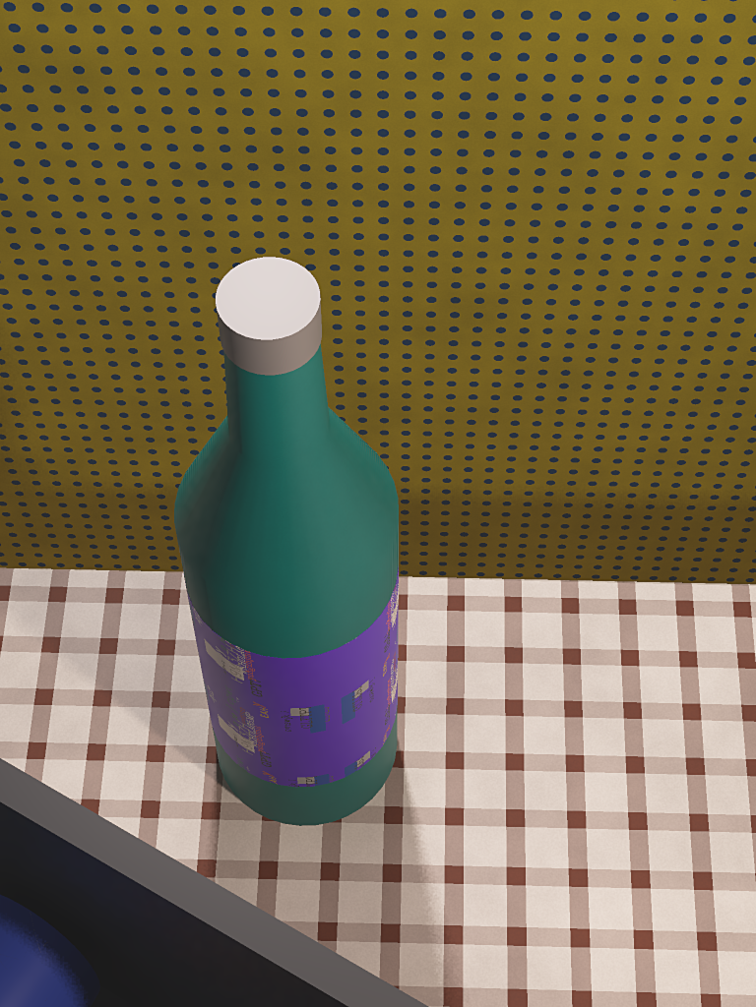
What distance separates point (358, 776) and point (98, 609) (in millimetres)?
153

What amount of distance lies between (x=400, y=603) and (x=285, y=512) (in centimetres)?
24.1

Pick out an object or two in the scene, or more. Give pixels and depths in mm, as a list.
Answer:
- bottle (290, 565): 608 mm

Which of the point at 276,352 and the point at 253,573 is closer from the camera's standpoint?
the point at 276,352

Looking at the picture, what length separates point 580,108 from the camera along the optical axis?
0.991 m

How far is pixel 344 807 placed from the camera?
769 millimetres

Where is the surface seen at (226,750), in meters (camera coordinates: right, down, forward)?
(-0.060, 0.098, 0.746)

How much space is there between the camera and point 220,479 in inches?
23.64

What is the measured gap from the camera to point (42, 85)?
0.988 metres

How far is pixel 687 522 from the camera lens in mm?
1340

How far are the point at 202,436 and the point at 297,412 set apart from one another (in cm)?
70.4

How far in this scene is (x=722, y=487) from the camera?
1299mm

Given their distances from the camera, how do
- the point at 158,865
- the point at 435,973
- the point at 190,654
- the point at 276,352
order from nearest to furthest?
the point at 276,352 → the point at 158,865 → the point at 435,973 → the point at 190,654

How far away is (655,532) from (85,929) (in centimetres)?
75.3

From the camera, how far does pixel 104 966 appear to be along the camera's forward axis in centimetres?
70.6

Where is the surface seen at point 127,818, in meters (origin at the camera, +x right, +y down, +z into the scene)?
(-0.103, 0.130, 0.777)

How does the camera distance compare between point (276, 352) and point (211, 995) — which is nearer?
point (276, 352)

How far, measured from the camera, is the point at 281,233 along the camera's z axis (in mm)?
1084
